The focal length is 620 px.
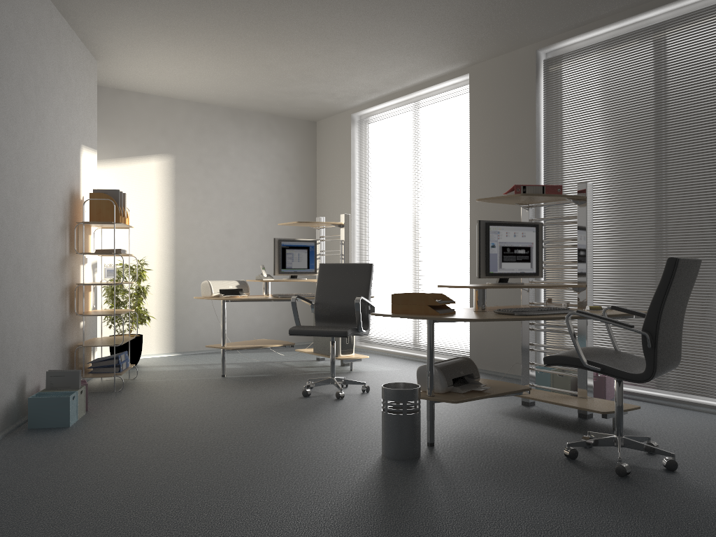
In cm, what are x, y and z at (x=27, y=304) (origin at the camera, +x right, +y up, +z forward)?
(-220, -24, 413)

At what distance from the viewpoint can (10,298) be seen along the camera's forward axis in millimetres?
3852

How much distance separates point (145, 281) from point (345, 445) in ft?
14.1

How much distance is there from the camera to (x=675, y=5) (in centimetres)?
456

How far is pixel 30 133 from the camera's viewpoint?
4188 mm

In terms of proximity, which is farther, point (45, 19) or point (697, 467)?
point (45, 19)

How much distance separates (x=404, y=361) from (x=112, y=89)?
14.3 feet

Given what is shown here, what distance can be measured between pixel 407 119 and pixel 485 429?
14.0 feet

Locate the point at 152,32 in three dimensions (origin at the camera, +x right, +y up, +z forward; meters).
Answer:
(-1.73, 1.99, 5.22)

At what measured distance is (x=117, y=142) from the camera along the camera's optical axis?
6.84 m

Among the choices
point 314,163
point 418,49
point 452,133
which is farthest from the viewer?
point 314,163

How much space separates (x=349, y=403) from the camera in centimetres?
460

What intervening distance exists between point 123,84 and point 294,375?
366 cm

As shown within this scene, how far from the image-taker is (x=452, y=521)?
2431 millimetres

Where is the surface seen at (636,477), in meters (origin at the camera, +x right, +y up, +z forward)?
(1.32, -0.99, 2.94)

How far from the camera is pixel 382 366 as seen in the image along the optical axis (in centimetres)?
637

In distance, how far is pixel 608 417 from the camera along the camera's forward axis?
12.3ft

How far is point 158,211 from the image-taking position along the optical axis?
710 centimetres

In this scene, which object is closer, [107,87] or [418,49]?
[418,49]

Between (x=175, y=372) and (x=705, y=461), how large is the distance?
452cm

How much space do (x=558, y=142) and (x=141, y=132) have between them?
4.50m

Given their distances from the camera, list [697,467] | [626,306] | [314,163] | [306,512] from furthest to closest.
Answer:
1. [314,163]
2. [626,306]
3. [697,467]
4. [306,512]

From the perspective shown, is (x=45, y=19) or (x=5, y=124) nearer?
(x=5, y=124)
